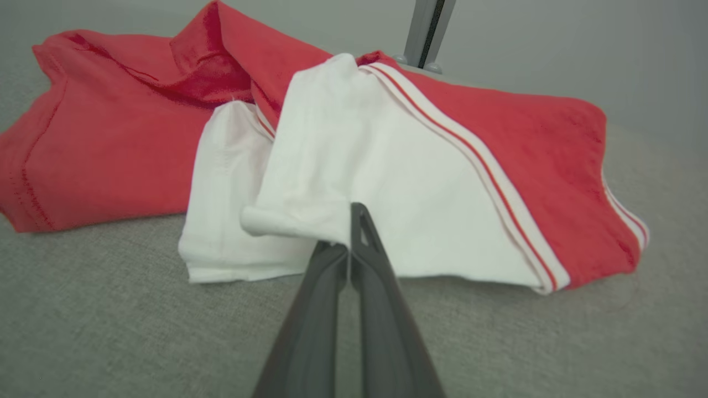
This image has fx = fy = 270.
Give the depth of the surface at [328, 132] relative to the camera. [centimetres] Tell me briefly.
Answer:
The distance from the camera to the surface at [328, 132] is 12.7 centimetres.
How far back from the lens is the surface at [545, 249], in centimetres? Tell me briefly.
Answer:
The estimated depth of the surface at [545, 249] from the camera is 11.9 centimetres.
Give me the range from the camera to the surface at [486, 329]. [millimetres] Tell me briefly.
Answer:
The z-distance from the camera to the surface at [486, 329] is 120 millimetres.
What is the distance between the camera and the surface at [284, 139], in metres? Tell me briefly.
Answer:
Relative to the camera, the surface at [284, 139] sits at a depth of 0.121 metres.
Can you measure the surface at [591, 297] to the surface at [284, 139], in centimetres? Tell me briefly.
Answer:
Straight-line distance, the surface at [591, 297] to the surface at [284, 139]: 17.3 centimetres.
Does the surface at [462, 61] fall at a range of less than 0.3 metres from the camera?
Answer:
no
